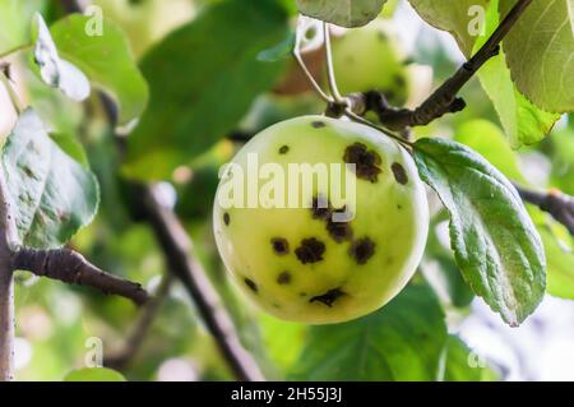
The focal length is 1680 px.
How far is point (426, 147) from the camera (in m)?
0.53
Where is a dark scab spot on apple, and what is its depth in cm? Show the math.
Position in the image: (364, 162)
Edges: (350, 146), (378, 179)
Span in pixels = √((378 − 350)² + (179 − 146)²) = 43 px
True span ≈ 1.3 cm
Distance from the camera = focal length × true span ÷ span in pixels = 1680 × 1.3 ÷ 43 = 50.8 cm
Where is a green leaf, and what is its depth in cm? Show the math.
Position in the image: (486, 227)
Edges: (439, 139), (531, 313)
Span in pixels = √((531 − 439)² + (313 − 139)²) = 197 px
True span ≈ 6.0 cm
Distance from the camera = focal length × true span ÷ span in pixels = 1680 × 6.0 ÷ 197 = 51.2 cm
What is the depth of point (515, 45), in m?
0.52
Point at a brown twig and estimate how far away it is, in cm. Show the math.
Position in the image: (75, 272)
Edges: (14, 253), (147, 295)
Span in pixels = √((147 − 14)² + (295 − 253)²) = 139 px
True span ≈ 4.1 cm
Distance from the camera = focal length × true span ÷ span in pixels = 1680 × 4.1 ÷ 139 = 49.6 cm
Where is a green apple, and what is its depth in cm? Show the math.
Position in the image: (310, 229)
Edges: (216, 231), (427, 208)
Span in pixels = √((427 − 216)² + (231 − 208)²) = 212 px
True span ≈ 6.5 cm
Distance from the camera = focal length × true span ÷ span in pixels = 1680 × 6.5 ÷ 212 = 51.5 cm
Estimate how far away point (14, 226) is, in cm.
51.4
